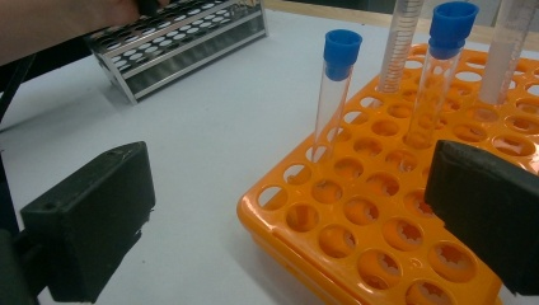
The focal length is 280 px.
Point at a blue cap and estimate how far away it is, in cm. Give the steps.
Location: (454, 18)
Edge pixels: (433, 22), (467, 36)
Size in pixels = sqrt((467 - 433)**2 + (36 - 22)**2) = 37 px
True size ~ 1.5 cm
Depth = focal length * true size / size in pixels = 280 * 1.5 / 37 = 11.4 cm
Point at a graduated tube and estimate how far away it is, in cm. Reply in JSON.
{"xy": [502, 70], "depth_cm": 17.4}
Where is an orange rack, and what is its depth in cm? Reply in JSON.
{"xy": [336, 214], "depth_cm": 14.8}
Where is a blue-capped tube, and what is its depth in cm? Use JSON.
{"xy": [343, 41], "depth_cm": 12.7}
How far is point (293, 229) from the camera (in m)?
0.148
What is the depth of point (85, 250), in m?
0.058
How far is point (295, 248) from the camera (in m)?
0.139
